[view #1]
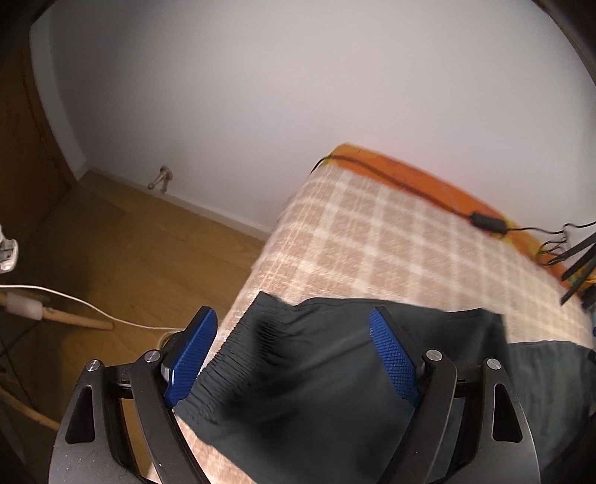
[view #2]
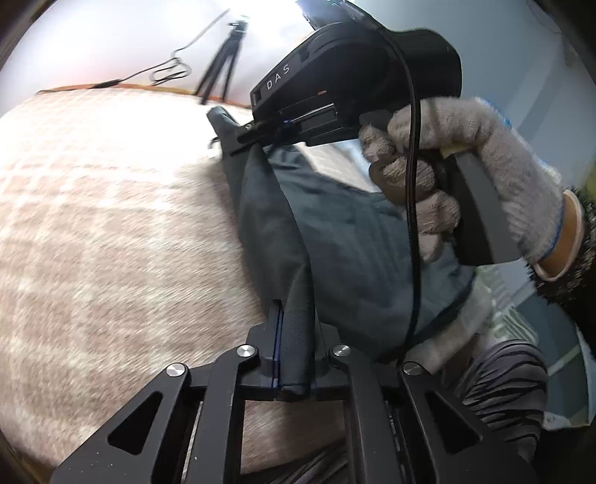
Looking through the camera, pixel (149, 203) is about 14.9 centimetres away.
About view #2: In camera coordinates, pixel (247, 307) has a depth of 13.6 centimetres.
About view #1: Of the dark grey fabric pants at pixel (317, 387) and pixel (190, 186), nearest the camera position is the dark grey fabric pants at pixel (317, 387).
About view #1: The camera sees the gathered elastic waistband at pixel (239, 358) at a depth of 13.1 centimetres.
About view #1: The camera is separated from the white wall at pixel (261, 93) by 29.9 centimetres.
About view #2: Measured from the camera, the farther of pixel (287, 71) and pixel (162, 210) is pixel (162, 210).
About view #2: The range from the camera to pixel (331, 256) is 19.2 centimetres.
